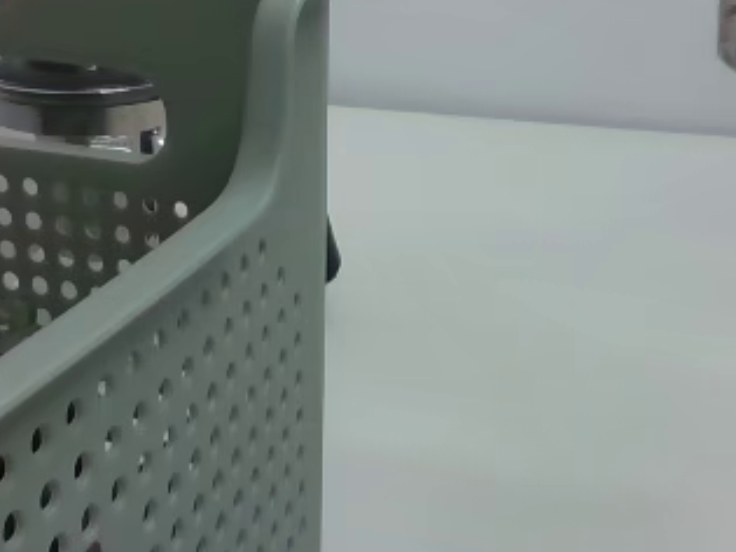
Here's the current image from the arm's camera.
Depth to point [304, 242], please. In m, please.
Roughly 0.330 m
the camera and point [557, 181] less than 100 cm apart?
Yes
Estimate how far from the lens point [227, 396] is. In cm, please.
Roughly 29.2 cm
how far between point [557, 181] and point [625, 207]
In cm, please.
Roughly 4.9 cm
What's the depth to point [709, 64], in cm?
Roughly 82.8 cm
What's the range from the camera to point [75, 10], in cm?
Roughly 37.9 cm
